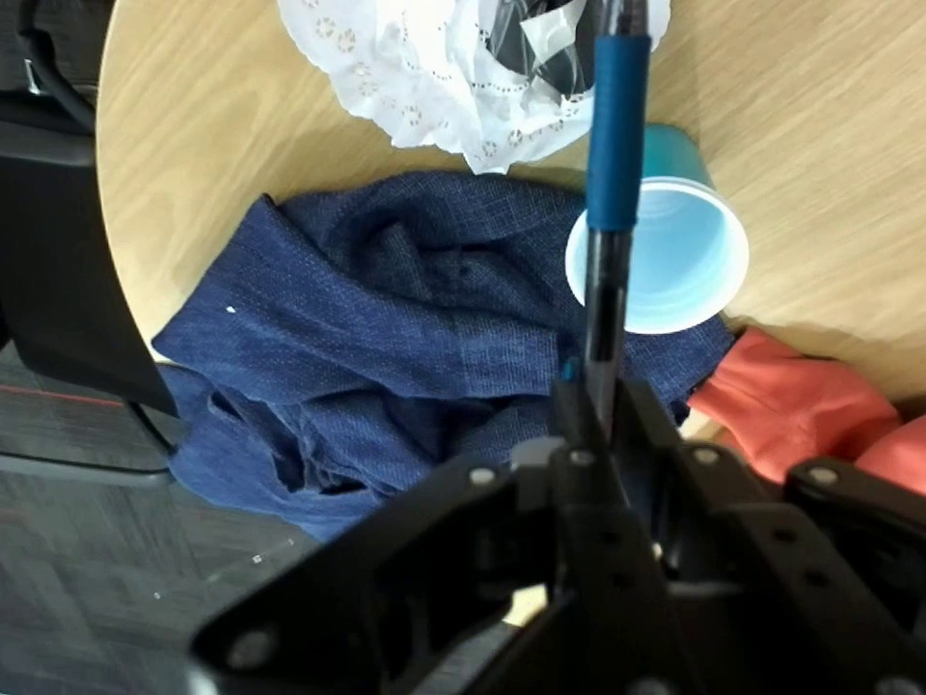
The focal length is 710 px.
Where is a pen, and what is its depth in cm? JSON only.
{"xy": [616, 130], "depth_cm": 15.2}
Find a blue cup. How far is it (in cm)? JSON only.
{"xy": [687, 255], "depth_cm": 44.4}
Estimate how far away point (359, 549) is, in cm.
10.1
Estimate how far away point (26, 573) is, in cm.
280.6
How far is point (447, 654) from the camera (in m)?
0.11
